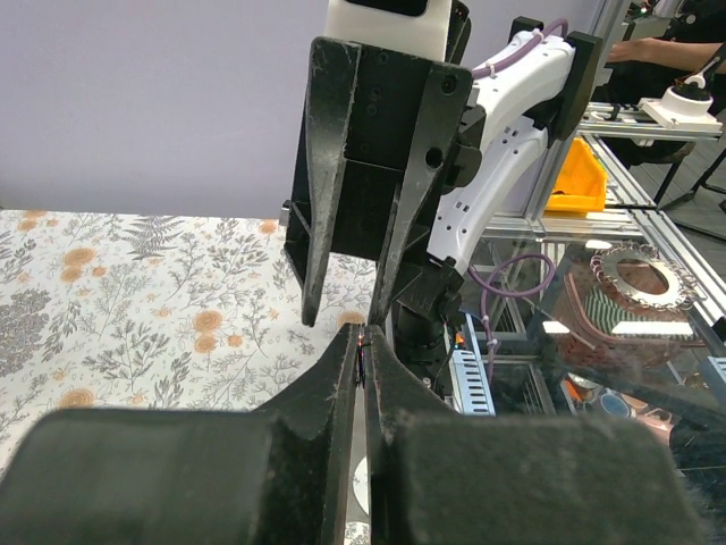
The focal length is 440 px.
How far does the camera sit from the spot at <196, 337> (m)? 0.599 m
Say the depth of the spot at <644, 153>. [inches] 52.8 in
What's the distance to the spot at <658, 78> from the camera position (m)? 1.260 m
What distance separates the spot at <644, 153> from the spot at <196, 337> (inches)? 55.0 in
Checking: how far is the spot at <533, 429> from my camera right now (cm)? 3.4 cm
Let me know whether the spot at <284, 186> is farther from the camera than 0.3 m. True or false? true
